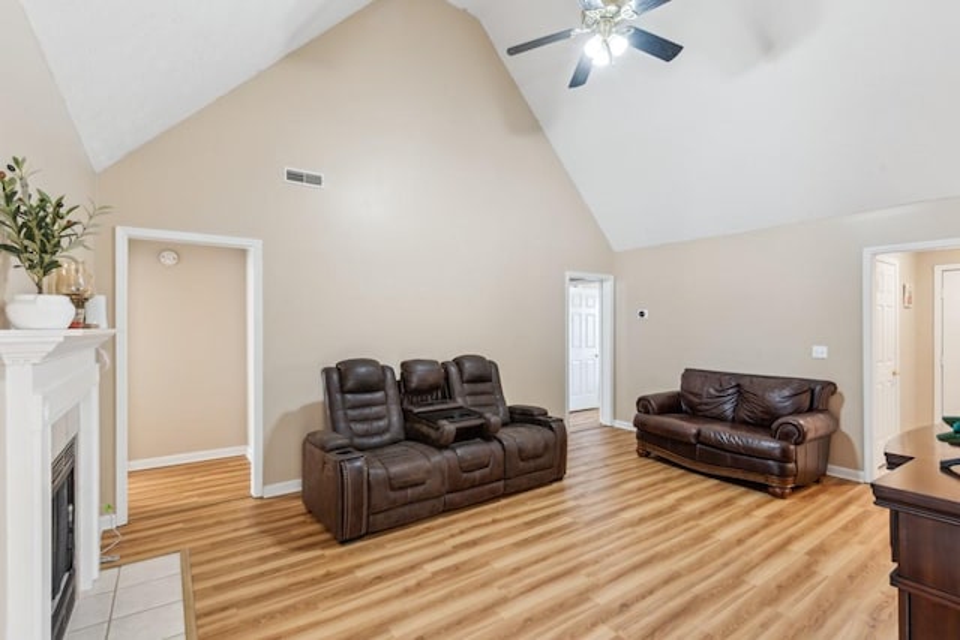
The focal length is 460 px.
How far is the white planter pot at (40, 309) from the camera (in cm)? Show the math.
Edge pixels: (5, 311), (75, 311)
Actual span ~ 22.1 cm
Span in the image = 75 - 5 = 70 px
Distance = focal length * actual span / span in the image = 460 * 22.1 / 70 = 145.2 cm
